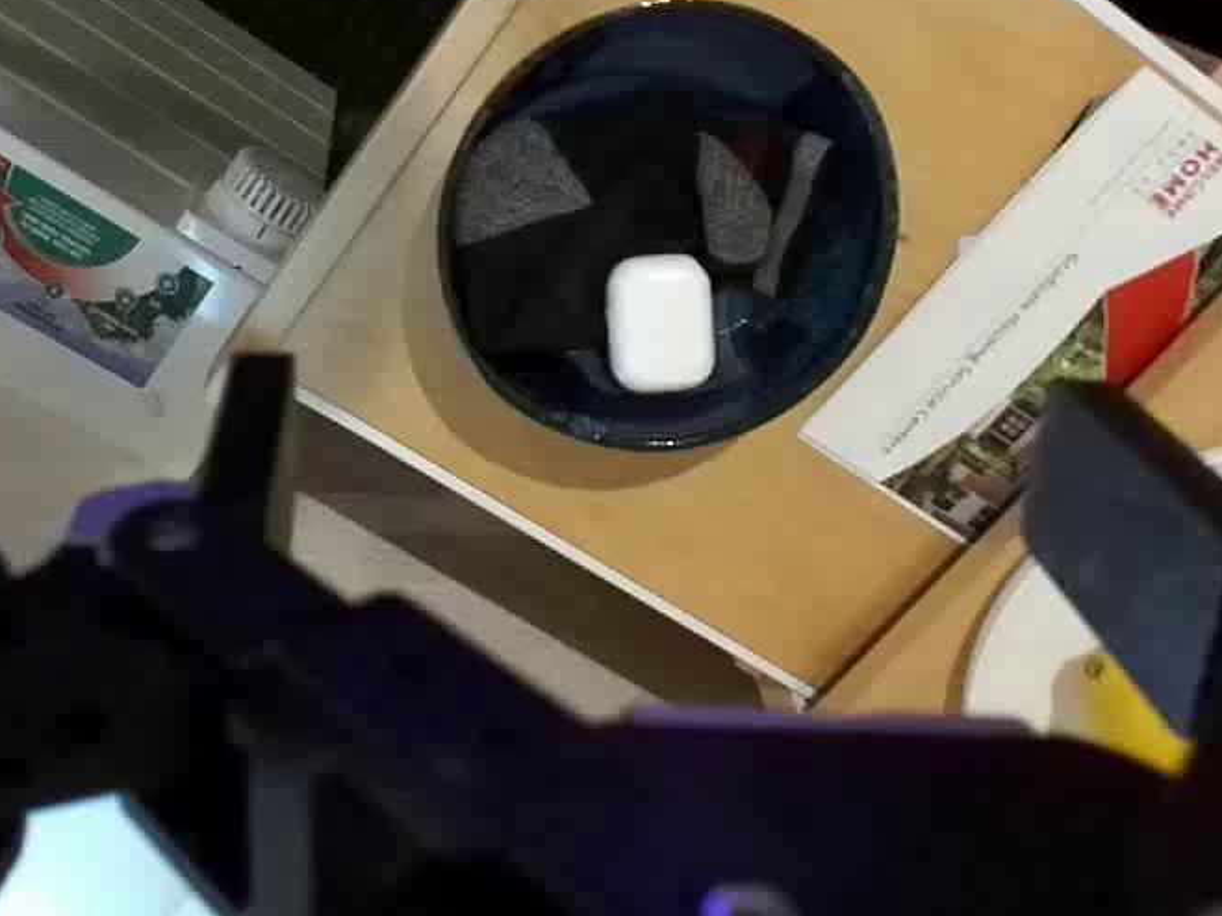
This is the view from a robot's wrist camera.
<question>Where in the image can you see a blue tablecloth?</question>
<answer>Not visible.</answer>
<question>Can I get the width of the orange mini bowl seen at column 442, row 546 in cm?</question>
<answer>Not found.</answer>
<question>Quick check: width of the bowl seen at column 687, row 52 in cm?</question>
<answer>19.5 centimeters.</answer>
